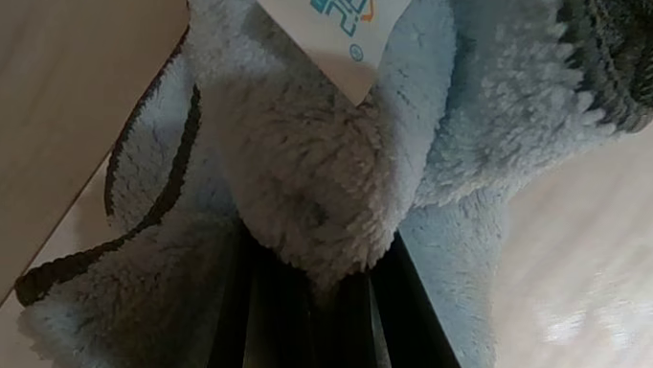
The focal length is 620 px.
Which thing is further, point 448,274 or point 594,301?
point 594,301

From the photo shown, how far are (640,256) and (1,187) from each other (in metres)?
0.222

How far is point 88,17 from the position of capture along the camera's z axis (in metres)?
0.193

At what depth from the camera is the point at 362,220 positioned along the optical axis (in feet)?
0.333

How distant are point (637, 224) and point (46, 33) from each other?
20.7 cm

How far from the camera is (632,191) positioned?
0.766ft

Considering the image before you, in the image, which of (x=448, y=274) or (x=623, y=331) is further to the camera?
(x=623, y=331)

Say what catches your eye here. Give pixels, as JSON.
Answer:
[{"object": "cloth", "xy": [334, 139]}]

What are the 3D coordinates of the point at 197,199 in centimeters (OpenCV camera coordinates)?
(-2.5, 0.3, 11.8)

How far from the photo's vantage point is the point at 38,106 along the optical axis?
0.643 feet

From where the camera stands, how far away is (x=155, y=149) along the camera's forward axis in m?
0.126

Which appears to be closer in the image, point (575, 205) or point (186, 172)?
point (186, 172)

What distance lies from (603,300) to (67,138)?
0.200 metres

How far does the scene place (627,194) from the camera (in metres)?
0.233

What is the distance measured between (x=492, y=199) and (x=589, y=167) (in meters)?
0.118

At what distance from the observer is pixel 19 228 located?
22.4 cm

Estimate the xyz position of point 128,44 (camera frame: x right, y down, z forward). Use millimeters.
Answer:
(-72, -50, 222)

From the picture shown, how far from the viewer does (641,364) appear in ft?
0.729
